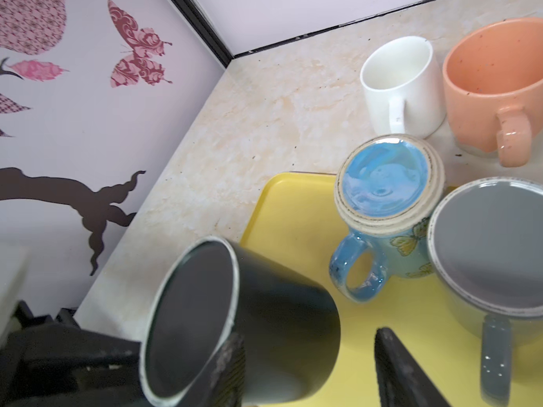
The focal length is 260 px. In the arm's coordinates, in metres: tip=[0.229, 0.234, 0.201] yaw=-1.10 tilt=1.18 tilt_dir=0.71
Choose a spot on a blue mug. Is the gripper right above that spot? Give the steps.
Blue mug: pixel (388, 191)
Where the gripper would land: (412, 378)
Offset right in the picture ≈ 0.031 m, after correcting for the viewing angle (in raw pixels, the point is left of the landing spot)
Offset up in the picture ≈ 0.100 m
Picture right, in the arm's axes = (cos(yaw), sin(yaw)) = (cos(-1.10), sin(-1.10)) = (0.454, -0.891)
Picture up, in the arm's axes = (-sin(yaw), cos(yaw)) = (0.891, 0.454)
Move = offset right × picture right + offset up × picture up = 0.031 × (0.454, -0.891) + 0.100 × (0.891, 0.454) = (0.103, 0.018) m
Goal = tip + move = (0.229, 0.234) + (0.103, 0.018) = (0.332, 0.252) m
Length of the move = √(0.103² + 0.018²) = 0.105 m
Lined up (within 0.02 m)? 0.105 ≥ 0.02, so no
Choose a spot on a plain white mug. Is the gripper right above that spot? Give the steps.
Plain white mug: pixel (415, 93)
Where the gripper would land: (412, 378)
Offset right in the picture ≈ 0.075 m
Offset up in the picture ≈ 0.232 m
Picture right, in the arm's axes = (cos(yaw), sin(yaw)) = (cos(-1.10), sin(-1.10)) = (0.454, -0.891)
Picture up, in the arm's axes = (-sin(yaw), cos(yaw)) = (0.891, 0.454)
Move = offset right × picture right + offset up × picture up = 0.075 × (0.454, -0.891) + 0.232 × (0.891, 0.454) = (0.241, 0.039) m
Goal = tip + move = (0.229, 0.234) + (0.241, 0.039) = (0.470, 0.273) m
Length of the move = √(0.241² + 0.039²) = 0.244 m
Lined up (within 0.02 m)? 0.244 ≥ 0.02, so no
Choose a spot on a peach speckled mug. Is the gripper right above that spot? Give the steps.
Peach speckled mug: pixel (506, 65)
Where the gripper would land: (412, 378)
Offset right in the picture ≈ 0.163 m
Offset up in the picture ≈ 0.240 m
Picture right, in the arm's axes = (cos(yaw), sin(yaw)) = (cos(-1.10), sin(-1.10)) = (0.454, -0.891)
Picture up, in the arm's axes = (-sin(yaw), cos(yaw)) = (0.891, 0.454)
Move = offset right × picture right + offset up × picture up = 0.163 × (0.454, -0.891) + 0.240 × (0.891, 0.454) = (0.288, -0.036) m
Goal = tip + move = (0.229, 0.234) + (0.288, -0.036) = (0.517, 0.198) m
Length of the move = √(0.288² + (-0.036)²) = 0.290 m
Lined up (within 0.02 m)? 0.290 ≥ 0.02, so no
